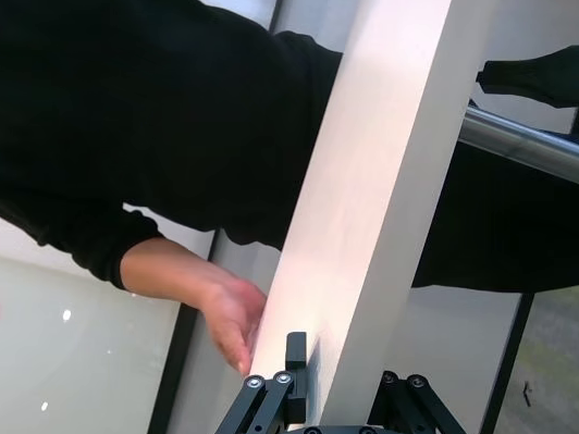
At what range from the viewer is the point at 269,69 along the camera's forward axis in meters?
0.621

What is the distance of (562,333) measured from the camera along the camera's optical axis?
45.10 inches

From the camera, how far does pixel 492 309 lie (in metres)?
1.327

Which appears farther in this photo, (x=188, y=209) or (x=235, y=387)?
(x=235, y=387)

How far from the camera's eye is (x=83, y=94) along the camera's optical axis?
22.11 inches

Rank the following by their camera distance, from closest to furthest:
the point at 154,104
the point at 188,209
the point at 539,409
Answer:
the point at 154,104, the point at 188,209, the point at 539,409

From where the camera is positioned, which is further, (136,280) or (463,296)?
(463,296)

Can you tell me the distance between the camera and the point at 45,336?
1225mm

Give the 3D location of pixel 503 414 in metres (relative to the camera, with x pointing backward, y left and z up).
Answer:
(-1.294, -0.680, -0.629)

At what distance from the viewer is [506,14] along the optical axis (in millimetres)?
1278

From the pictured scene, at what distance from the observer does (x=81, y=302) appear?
123.0 cm

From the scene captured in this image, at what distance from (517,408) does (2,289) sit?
1551 mm

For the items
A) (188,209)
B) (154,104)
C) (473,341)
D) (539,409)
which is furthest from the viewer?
(473,341)

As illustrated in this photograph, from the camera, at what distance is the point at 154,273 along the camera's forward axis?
1.929 ft

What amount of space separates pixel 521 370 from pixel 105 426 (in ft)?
4.178

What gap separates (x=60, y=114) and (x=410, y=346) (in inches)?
44.88

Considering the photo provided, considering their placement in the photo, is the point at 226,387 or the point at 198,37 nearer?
the point at 198,37

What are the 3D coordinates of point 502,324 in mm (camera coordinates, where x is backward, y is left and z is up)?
(-1332, -687, -347)

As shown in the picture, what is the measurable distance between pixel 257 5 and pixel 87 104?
81.6cm

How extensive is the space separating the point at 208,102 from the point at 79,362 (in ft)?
3.267

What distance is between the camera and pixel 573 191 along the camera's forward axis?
2.087ft

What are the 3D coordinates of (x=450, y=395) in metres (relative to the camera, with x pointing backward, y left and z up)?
(-1.321, -0.515, -0.573)

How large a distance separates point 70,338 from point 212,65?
997mm
